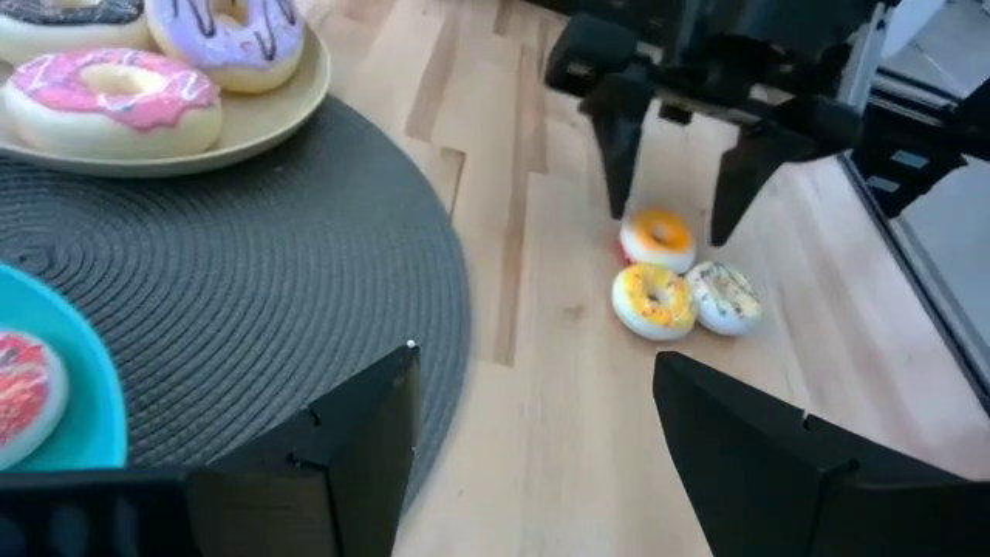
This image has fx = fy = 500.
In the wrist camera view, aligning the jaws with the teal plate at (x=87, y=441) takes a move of 14.5 cm to the left and 4.9 cm down.
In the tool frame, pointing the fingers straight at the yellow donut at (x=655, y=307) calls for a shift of 7.2 cm to the right and 4.8 cm down.
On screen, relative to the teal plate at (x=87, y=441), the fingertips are higher.
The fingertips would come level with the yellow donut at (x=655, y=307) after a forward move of 15.1 cm.
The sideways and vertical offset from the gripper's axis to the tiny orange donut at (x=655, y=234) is 8.6 cm to the right and 2.3 cm down.
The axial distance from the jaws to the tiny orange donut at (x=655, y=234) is 20.9 cm.
